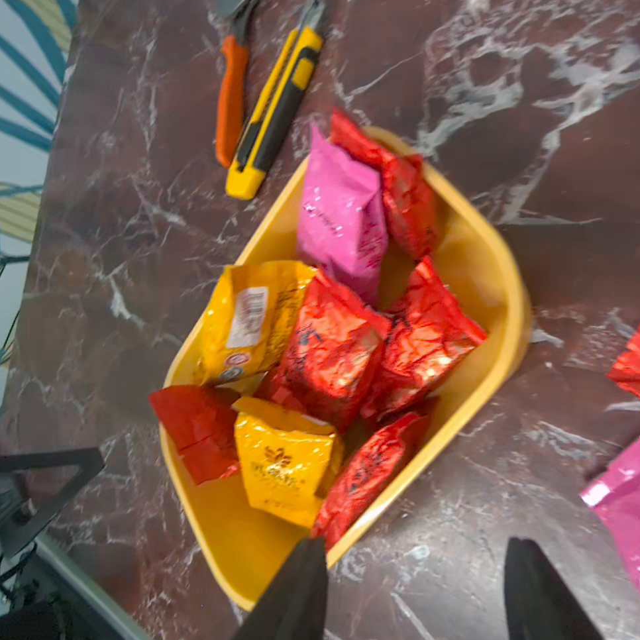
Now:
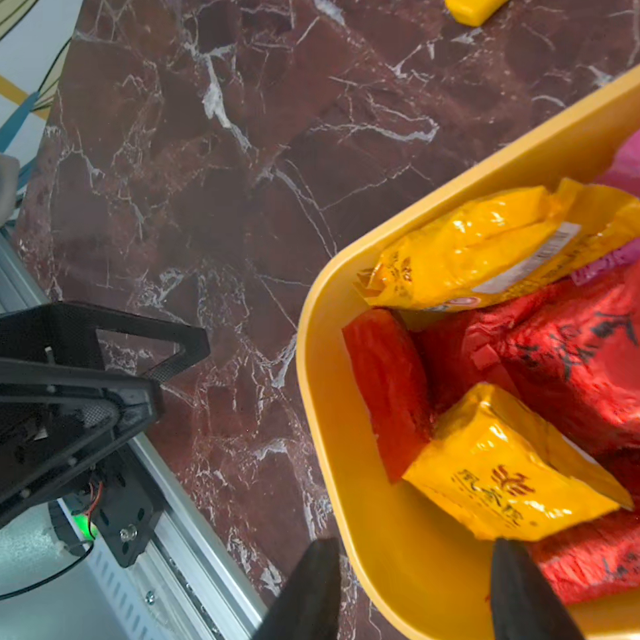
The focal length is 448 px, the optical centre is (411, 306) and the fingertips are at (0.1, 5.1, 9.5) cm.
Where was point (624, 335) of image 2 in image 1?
[316, 340]
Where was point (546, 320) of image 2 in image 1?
[287, 351]
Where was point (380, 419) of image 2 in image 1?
[187, 446]
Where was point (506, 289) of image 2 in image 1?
[262, 342]
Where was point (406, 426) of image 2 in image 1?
[210, 448]
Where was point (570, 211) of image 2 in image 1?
[242, 280]
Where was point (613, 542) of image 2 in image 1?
[347, 472]
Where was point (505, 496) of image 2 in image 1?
[281, 470]
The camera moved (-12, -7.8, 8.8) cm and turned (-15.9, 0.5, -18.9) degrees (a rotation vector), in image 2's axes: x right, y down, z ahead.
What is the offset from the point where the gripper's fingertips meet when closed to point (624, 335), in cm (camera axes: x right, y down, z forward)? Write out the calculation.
Same point in image 1: (316, 340)
Lens distortion: small
Without the rotation = (316, 340) rotated by (15.9, -0.5, 18.9) degrees = (324, 182)
Disparity in x = 324 - 624 = -300 px
Pixels from centre = 324 - 411 = -87 px
Depth = (focal length × move right - pixels from centre × move ahead) / disparity = (448 × (-12) - (-87) × 8.8) / (-300) = (-5376 - (-765.6)) / (-300) = -4610.4 / (-300) = 15.4 cm
Right of the camera = (x - centre x) × depth / focal length = (624 - 411) × 15.4 / 448 = 7.3 cm
Down from the camera = (y - centre y) × depth / focal length = (335 - 306) × 15.4 / 448 = 1.0 cm
Offset = (right, down, depth) - fingertips = (7.3, 1.0, 15.4) - (0.1, 5.1, 9.5) = (7.2, -4.1, 5.9) cm
Between the fingers? no
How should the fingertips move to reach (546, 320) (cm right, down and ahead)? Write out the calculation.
Same point in image 1: (287, 351)
Lens distortion: small
Without the rotation = (287, 351) rotated by (15.9, -0.5, 18.9) degrees = (293, 183)
Disparity in x = 293 - 546 = -253 px
Pixels from centre = 293 - 411 = -118 px
Depth = (focal length × move right - pixels from centre × move ahead) / disparity = (448 × (-12) - (-118) × 8.8) / (-253) = (-5376 - (-1038.4)) / (-253) = -4337.6 / (-253) = 17.1 cm
Right of the camera = (x - centre x) × depth / focal length = (546 - 411) × 17.1 / 448 = 5.2 cm
Down from the camera = (y - centre y) × depth / focal length = (320 - 306) × 17.1 / 448 = 0.5 cm
Offset = (right, down, depth) - fingertips = (5.2, 0.5, 17.1) - (0.1, 5.1, 9.5) = (5.1, -4.6, 7.6) cm
Between the fingers? no
